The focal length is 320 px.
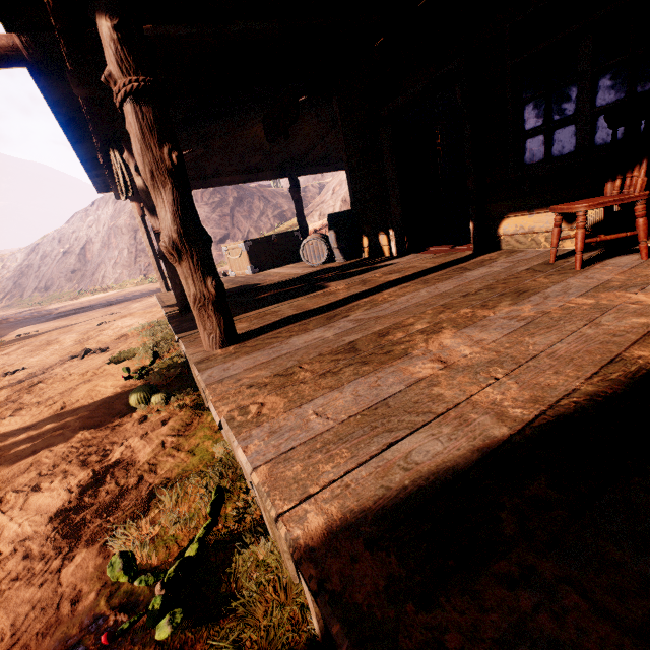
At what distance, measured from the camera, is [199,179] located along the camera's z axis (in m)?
8.97

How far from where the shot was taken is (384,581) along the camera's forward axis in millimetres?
726

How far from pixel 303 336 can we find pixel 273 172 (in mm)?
8565

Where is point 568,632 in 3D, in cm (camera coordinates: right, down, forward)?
(44, 56, 59)

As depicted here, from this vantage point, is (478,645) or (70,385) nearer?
(478,645)

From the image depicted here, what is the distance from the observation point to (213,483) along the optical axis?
2480 millimetres

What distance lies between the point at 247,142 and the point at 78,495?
7349 mm

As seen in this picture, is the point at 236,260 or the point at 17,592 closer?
the point at 17,592

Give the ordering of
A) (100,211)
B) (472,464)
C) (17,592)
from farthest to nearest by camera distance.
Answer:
(100,211), (17,592), (472,464)

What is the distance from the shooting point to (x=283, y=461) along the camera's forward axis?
1.18 m

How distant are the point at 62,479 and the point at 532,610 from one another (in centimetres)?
383

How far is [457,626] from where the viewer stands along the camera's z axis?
0.63m

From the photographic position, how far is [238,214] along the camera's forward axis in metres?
38.6

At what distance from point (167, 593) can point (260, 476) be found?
46.4 inches

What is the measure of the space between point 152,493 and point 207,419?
1011 mm

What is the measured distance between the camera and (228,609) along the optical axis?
1.67m

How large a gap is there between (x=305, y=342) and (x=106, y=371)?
223 inches

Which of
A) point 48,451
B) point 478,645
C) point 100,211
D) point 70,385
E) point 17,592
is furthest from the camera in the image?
point 100,211

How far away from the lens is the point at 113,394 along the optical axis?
4.94m

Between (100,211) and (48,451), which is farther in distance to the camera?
(100,211)

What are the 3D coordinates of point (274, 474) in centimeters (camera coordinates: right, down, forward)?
(-17, 52, 113)

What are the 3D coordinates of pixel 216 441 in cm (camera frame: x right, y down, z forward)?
(-104, 111, 311)

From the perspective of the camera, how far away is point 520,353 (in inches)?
62.1
